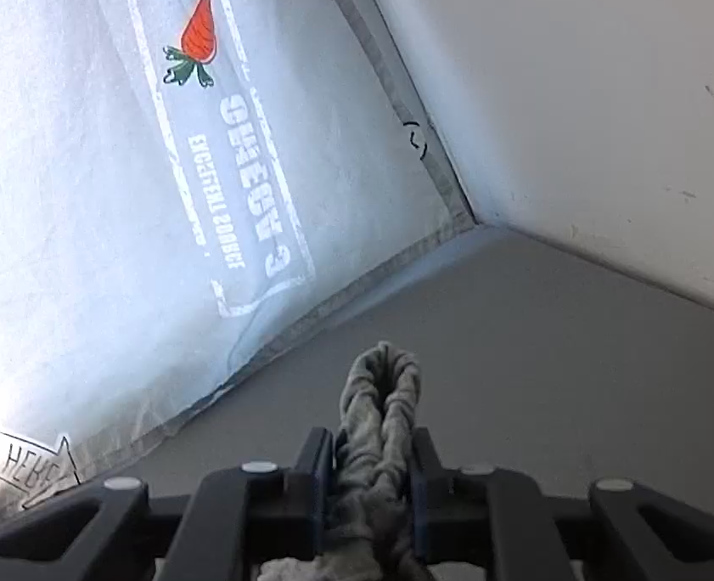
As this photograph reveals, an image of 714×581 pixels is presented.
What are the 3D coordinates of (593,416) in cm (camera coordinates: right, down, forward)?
(10.0, 5.4, 25.2)

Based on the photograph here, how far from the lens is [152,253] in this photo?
1.274ft

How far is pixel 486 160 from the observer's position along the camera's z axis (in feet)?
1.291

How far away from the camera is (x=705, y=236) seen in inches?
9.85

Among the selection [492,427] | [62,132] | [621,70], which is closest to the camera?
[621,70]

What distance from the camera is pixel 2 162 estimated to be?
1.135 ft

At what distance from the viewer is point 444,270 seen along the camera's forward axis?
16.31 inches

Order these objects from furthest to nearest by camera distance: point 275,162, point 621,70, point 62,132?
point 275,162, point 62,132, point 621,70

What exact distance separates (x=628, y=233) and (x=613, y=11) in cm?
12.3

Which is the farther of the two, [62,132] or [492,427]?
[62,132]

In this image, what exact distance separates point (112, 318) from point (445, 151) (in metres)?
0.249

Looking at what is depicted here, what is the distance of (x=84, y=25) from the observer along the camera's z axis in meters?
0.326

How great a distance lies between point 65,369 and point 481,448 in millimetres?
289

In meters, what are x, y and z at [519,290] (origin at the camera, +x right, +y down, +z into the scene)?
(0.093, 0.000, 0.356)

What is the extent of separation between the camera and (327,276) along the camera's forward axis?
42.9 cm

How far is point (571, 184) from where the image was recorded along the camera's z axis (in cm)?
32.8

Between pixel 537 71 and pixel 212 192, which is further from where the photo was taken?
pixel 212 192

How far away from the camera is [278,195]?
15.77 inches

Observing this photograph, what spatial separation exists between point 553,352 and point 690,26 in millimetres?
167

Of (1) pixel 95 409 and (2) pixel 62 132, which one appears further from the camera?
(1) pixel 95 409

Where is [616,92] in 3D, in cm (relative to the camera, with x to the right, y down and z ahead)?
(11.3, -8.6, 25.1)

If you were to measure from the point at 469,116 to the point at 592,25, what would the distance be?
0.144 meters

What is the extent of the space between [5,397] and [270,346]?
20.1cm
